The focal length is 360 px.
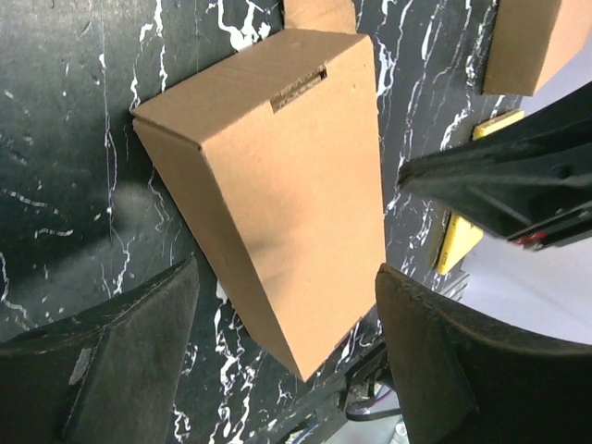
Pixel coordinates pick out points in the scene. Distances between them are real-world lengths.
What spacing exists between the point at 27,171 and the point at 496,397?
0.500 ft

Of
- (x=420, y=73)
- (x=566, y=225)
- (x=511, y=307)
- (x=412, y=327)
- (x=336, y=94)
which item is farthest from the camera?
(x=511, y=307)

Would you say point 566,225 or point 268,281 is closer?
point 268,281

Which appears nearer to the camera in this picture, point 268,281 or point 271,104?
point 271,104

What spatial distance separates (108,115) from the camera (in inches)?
5.49

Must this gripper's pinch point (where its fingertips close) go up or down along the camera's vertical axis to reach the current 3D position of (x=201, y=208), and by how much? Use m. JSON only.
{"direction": "up", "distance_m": 0.025}

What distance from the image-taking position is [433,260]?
51.0 centimetres

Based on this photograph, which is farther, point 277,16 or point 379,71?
point 379,71

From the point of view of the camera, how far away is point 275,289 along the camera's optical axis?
0.561 ft

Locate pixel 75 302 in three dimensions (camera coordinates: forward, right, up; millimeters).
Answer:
(158, -94, -34)

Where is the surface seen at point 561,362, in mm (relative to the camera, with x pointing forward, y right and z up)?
(47, 36, -18)

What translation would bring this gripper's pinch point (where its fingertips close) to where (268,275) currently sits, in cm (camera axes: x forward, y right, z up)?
(1.4, -0.7, -0.4)

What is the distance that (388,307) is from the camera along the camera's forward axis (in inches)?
5.00

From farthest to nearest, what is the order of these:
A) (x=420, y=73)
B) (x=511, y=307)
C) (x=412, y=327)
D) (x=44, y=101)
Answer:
(x=511, y=307), (x=420, y=73), (x=44, y=101), (x=412, y=327)

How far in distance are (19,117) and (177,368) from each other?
10.0 centimetres

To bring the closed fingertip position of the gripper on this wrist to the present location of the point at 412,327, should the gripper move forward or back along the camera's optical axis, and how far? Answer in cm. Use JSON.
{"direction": "back", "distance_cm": 4.6}

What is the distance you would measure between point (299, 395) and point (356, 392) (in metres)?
0.126

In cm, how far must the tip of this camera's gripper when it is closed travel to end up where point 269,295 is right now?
2.6

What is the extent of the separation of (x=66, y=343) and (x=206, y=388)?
0.676 feet

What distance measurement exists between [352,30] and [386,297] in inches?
6.58

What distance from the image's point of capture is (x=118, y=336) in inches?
3.21

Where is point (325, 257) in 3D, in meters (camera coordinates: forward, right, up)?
(0.190, 0.019, -0.017)

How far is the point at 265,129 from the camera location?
12.9 centimetres

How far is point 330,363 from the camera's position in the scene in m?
0.385

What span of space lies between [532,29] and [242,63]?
0.336m

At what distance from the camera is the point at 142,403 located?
0.094 metres

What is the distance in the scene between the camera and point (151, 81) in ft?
0.479
